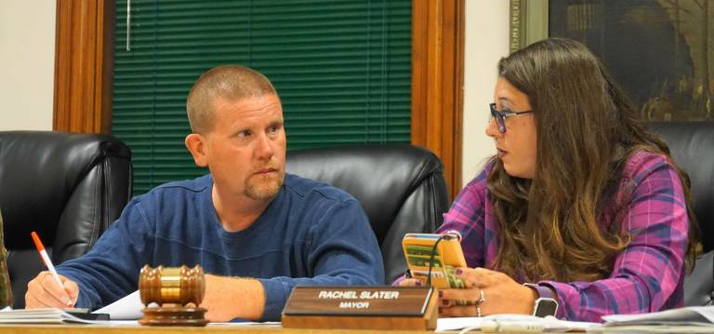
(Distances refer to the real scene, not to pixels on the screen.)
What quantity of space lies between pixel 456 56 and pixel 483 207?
205cm

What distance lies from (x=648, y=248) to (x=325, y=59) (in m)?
3.27

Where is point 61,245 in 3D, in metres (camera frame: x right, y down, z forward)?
(-0.79, 0.21, 5.52)

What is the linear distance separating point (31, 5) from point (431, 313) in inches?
210

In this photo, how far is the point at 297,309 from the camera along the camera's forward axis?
8.33 feet

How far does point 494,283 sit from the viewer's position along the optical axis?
352cm

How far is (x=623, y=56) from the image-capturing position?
20.0 feet

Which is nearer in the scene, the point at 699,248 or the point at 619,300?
the point at 619,300

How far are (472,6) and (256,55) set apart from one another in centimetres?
95

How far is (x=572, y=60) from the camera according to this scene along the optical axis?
13.9ft

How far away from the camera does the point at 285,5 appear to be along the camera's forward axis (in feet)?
23.5

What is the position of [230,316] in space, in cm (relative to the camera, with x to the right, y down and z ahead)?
(-21, 25, 342)

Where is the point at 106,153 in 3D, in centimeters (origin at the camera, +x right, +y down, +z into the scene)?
(-69, -4, 566)

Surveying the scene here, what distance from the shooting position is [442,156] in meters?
6.59

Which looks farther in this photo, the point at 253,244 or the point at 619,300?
the point at 253,244

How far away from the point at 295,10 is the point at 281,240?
2.88 m

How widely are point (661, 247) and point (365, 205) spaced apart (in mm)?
1209

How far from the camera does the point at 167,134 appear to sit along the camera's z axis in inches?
292

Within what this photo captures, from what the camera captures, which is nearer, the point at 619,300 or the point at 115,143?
the point at 619,300

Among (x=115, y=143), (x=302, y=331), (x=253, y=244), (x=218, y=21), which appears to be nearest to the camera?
(x=302, y=331)

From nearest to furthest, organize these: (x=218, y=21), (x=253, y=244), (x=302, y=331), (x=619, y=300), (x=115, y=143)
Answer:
(x=302, y=331), (x=619, y=300), (x=253, y=244), (x=115, y=143), (x=218, y=21)

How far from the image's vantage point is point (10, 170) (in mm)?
5719

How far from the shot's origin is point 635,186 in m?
4.06
